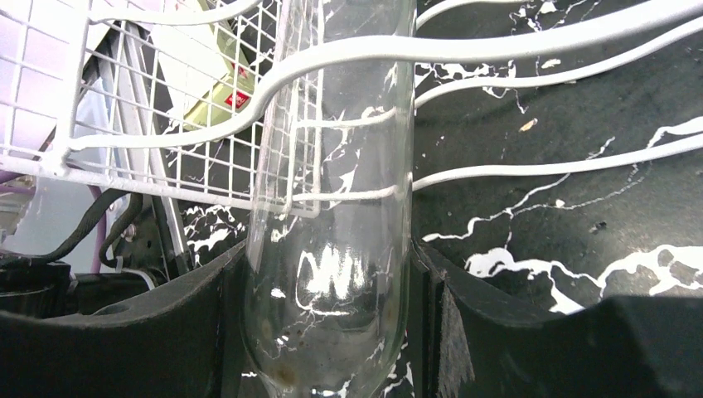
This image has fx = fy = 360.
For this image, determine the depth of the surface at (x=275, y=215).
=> ~11.3 cm
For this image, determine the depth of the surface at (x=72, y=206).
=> ~40.2 cm
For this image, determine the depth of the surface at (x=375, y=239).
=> ~11.2 cm
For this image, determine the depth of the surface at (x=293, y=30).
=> ~13.0 cm
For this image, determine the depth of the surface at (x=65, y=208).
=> ~41.2 cm
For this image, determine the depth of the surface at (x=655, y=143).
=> ~13.4 cm
